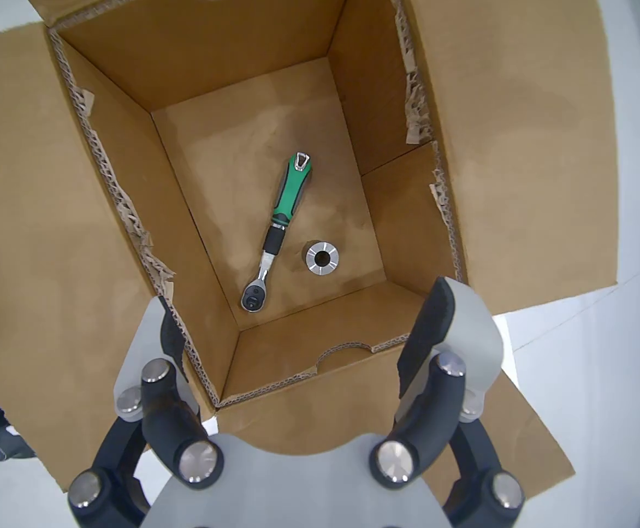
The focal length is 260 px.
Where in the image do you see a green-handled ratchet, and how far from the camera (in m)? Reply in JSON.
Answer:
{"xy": [276, 232], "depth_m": 0.321}

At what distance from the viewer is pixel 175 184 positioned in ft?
0.988

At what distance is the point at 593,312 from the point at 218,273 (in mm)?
1819

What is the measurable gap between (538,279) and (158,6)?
1.135 ft

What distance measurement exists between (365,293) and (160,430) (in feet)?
0.996

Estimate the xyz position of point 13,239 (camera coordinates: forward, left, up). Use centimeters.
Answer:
(14.4, 18.7, 1.5)

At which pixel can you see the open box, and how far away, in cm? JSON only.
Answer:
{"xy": [241, 90], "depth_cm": 30.8}

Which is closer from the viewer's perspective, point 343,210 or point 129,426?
point 129,426

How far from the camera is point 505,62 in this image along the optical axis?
6.94 inches

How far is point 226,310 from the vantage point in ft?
1.063

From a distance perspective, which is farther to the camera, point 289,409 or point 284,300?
point 284,300

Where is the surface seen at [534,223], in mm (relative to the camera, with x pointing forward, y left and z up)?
(202, -163, 30)

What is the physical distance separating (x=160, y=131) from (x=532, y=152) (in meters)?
0.364

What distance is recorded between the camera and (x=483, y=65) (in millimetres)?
178

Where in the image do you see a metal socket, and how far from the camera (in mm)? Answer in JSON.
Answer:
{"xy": [320, 256], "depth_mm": 313}

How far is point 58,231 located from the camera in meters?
0.154

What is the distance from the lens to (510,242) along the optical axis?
20.8 centimetres

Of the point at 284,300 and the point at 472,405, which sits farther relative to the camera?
the point at 284,300

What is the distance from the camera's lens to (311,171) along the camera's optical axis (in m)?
0.331

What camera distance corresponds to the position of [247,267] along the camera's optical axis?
33.9 centimetres
